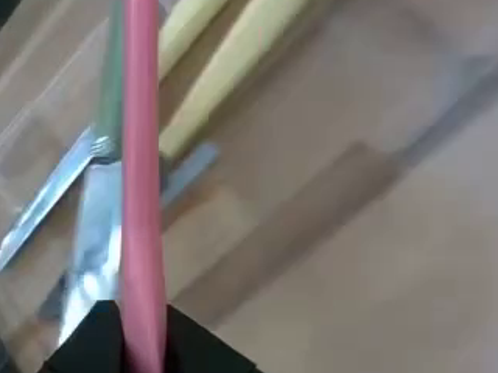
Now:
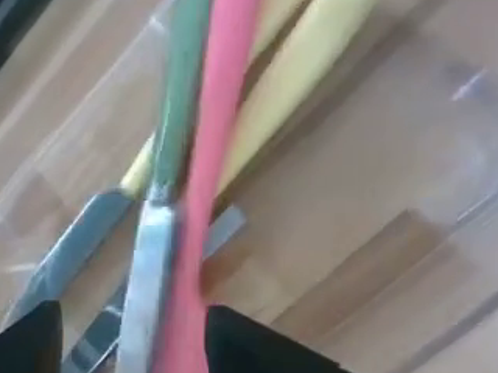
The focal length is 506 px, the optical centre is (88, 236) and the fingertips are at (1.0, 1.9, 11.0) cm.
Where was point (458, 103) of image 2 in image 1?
[415, 46]
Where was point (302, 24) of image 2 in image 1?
out of view
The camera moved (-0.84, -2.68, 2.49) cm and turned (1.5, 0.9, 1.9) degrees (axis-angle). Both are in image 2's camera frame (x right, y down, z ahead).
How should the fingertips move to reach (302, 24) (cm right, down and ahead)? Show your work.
In image 1: out of view, so can't triangulate
Depth ≈ 18.4 cm
Right of the camera = (x − centre x) × depth ÷ focal length = (302 − 88) × 18.4 ÷ 506 = 7.8 cm
Down from the camera = (y − centre y) × depth ÷ focal length = (24 − 236) × 18.4 ÷ 506 = -7.7 cm
From the fingertips = (right, down, depth) − fingertips = (7.8, -7.7, 18.4) − (1.0, 1.9, 11.0) = (6.8, -9.6, 7.4) cm
Would the fingertips close on that exact spot? no
